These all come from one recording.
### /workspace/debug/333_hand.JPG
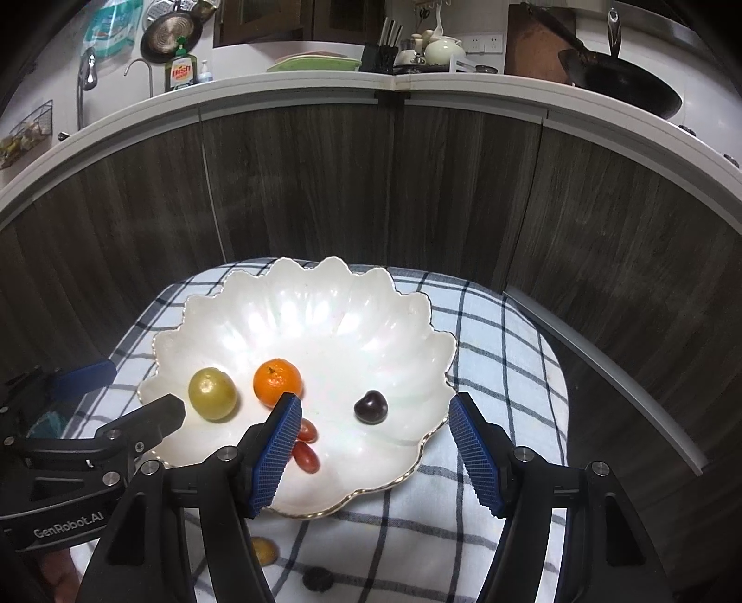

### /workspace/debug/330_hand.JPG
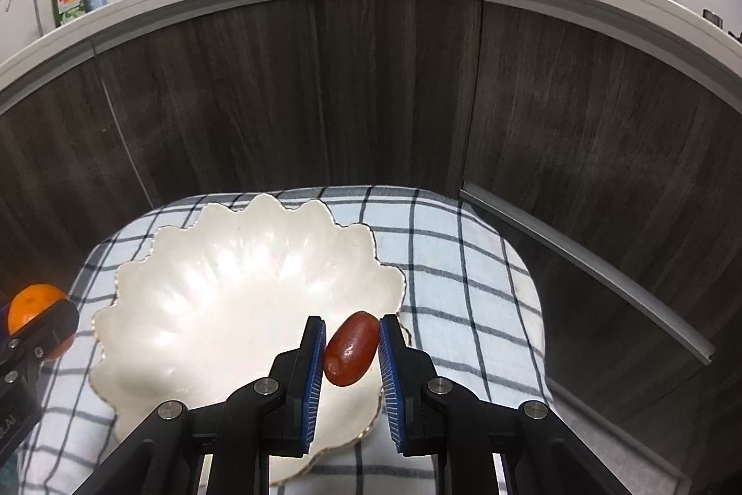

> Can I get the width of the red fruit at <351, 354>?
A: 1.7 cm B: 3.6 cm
A
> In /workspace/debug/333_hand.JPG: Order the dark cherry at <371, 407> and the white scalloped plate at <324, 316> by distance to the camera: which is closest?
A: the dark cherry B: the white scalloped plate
A
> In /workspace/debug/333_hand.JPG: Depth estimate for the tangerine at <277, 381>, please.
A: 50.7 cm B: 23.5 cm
B
